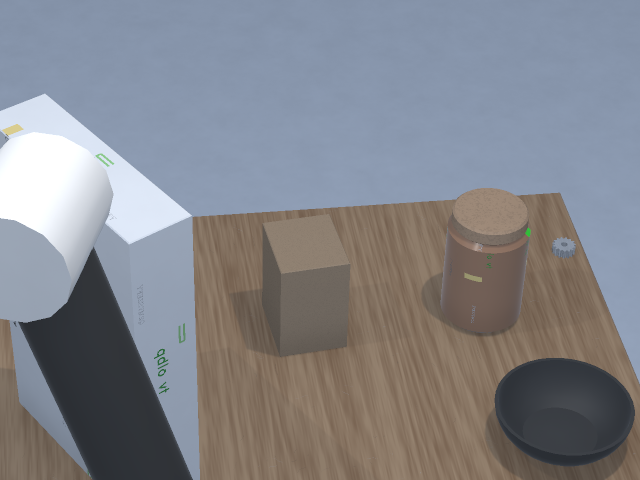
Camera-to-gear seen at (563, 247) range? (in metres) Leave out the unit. 1.6
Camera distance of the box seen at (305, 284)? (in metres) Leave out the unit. 1.5
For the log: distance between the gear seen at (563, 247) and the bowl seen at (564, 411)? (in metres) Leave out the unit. 0.2
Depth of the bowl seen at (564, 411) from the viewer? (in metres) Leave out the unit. 1.5
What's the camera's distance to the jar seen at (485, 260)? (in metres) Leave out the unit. 1.5
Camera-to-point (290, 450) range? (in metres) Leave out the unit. 1.4
